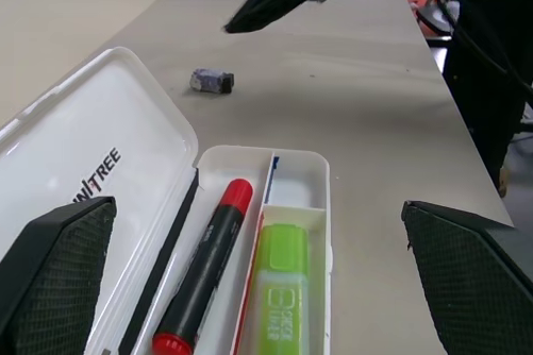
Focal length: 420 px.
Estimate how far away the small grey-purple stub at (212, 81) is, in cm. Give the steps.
Actual size ≈ 3.9 cm
Edge pixels: (191, 78), (233, 84)
Size in the image = √((233 − 191)² + (84 − 78)²) = 42 px
Distance = focal length × actual size ÷ size in the image = 420 × 3.9 ÷ 42 = 39.0 cm
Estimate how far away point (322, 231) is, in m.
0.232
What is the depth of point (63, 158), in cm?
18.5
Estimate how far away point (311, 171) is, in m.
0.280
